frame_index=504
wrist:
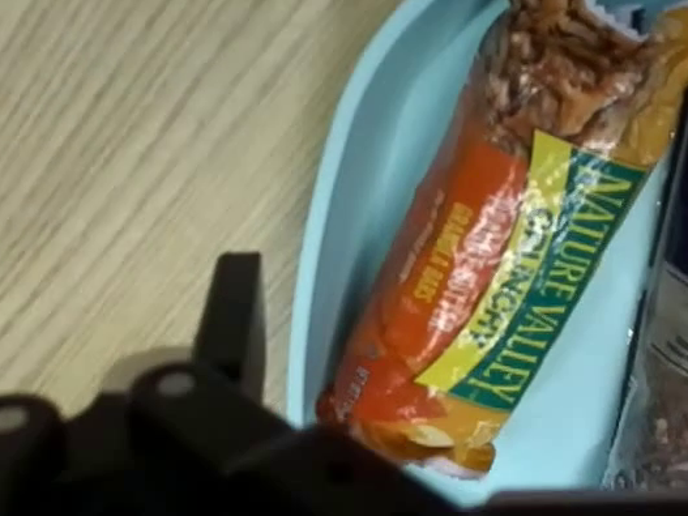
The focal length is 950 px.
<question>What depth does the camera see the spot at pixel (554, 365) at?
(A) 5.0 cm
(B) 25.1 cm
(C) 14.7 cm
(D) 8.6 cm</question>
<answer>B</answer>
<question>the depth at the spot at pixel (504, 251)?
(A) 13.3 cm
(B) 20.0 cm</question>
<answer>B</answer>
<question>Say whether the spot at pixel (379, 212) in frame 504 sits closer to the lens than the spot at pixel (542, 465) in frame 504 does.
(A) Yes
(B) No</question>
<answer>A</answer>
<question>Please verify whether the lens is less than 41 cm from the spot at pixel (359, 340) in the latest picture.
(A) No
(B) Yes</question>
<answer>B</answer>
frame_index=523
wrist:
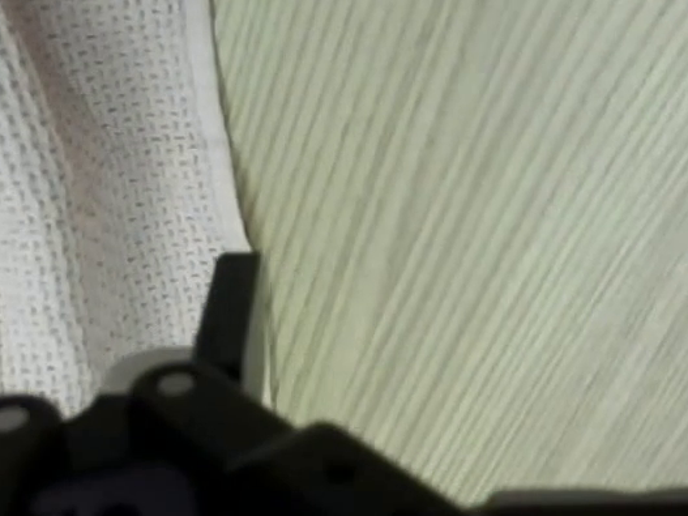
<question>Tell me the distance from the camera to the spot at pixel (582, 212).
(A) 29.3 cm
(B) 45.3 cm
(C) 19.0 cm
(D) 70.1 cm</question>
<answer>A</answer>
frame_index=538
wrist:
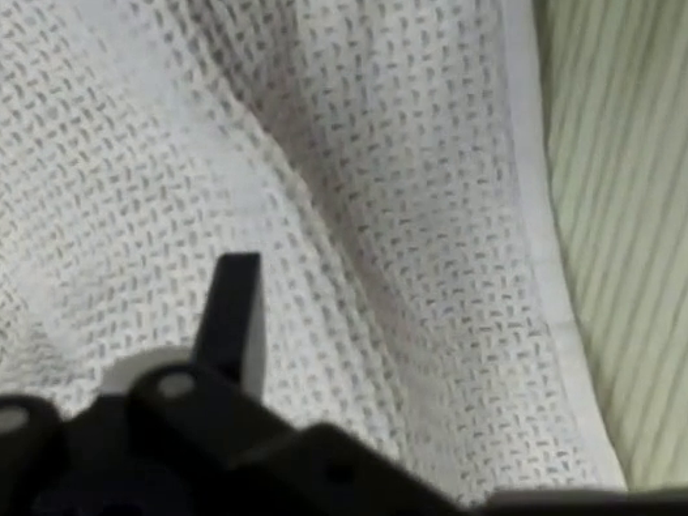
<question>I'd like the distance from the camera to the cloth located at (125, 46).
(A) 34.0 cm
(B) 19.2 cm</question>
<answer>B</answer>
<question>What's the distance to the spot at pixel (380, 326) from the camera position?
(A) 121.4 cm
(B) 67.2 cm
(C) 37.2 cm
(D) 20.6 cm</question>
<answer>D</answer>
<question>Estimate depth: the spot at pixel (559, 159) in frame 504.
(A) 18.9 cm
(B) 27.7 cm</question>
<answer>A</answer>
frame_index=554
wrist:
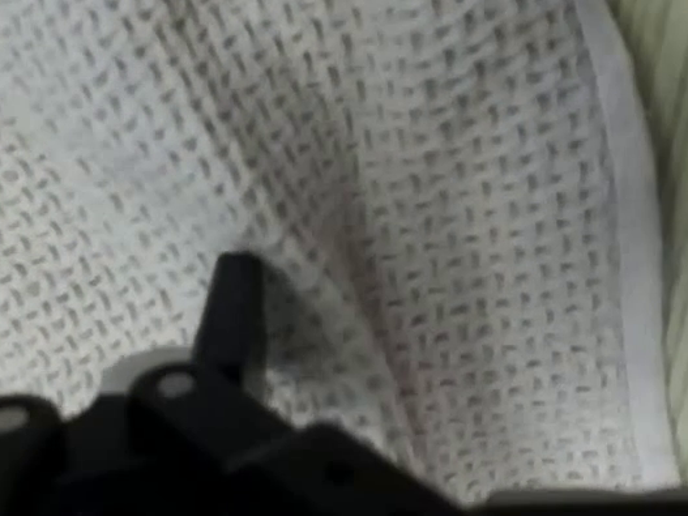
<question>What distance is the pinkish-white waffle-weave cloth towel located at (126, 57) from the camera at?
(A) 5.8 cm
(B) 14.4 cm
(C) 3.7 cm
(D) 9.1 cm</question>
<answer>B</answer>
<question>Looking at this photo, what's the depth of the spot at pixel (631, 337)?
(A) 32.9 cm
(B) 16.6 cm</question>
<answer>B</answer>
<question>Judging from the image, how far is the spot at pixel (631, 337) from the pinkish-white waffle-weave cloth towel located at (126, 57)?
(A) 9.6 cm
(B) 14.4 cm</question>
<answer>A</answer>
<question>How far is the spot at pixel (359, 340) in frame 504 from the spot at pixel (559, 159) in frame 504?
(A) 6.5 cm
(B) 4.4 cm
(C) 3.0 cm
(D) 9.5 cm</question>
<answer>A</answer>
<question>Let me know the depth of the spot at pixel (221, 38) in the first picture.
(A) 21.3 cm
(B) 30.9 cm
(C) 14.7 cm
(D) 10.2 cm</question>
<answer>A</answer>
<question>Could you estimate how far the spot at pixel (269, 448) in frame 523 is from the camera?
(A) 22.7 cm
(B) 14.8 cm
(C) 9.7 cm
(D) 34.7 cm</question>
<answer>C</answer>
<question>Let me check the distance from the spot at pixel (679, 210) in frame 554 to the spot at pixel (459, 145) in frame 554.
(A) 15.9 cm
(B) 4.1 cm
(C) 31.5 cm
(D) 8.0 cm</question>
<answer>B</answer>
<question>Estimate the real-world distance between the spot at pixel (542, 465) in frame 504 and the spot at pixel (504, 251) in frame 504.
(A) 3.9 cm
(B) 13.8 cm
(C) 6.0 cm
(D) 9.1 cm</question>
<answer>D</answer>
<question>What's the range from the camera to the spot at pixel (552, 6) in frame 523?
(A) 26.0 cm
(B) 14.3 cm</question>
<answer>A</answer>
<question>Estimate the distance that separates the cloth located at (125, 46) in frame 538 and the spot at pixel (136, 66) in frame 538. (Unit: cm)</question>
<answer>0.5 cm</answer>
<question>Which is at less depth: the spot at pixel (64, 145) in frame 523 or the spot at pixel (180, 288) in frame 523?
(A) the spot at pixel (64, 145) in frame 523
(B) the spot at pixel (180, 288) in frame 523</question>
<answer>A</answer>
